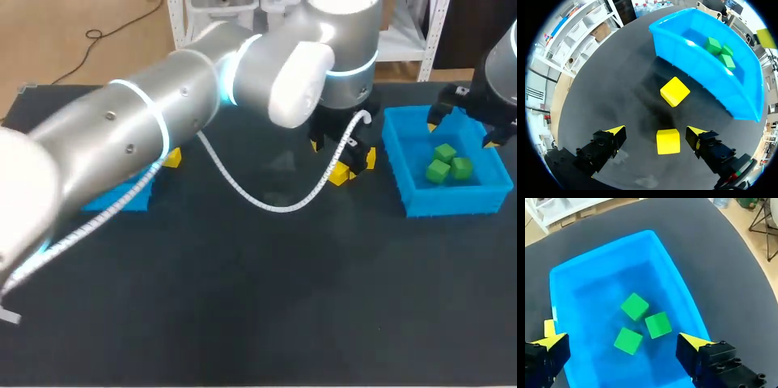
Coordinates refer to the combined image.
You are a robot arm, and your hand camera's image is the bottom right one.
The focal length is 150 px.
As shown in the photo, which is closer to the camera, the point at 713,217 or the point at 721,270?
the point at 721,270

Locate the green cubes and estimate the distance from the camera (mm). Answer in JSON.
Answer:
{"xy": [628, 341], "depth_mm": 188}

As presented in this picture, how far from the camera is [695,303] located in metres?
0.240

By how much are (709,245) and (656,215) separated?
14.0cm

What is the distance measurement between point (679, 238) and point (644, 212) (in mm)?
112

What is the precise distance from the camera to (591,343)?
0.217m

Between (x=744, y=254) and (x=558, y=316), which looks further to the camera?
(x=744, y=254)

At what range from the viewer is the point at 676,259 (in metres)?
0.269

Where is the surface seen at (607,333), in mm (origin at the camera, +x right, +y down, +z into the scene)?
(-67, 64, 223)

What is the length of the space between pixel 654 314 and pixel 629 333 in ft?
0.182

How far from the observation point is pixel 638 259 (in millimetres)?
249

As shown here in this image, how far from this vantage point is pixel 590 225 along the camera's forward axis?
0.311 metres

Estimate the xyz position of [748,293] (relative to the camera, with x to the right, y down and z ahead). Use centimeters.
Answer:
(18.6, 0.3, 24.2)

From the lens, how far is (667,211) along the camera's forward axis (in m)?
0.317

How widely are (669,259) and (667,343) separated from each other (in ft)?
0.401

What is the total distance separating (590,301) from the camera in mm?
240

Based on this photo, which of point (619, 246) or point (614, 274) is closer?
point (619, 246)

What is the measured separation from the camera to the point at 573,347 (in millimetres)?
177
